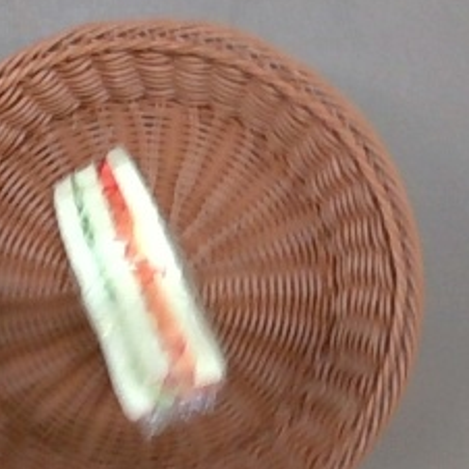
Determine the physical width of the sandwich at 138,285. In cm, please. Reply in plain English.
roughly 5.2cm
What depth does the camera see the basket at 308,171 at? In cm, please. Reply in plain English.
Its depth is about 45.8cm.
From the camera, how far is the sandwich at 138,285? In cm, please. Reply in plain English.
Depth: 39.0cm.
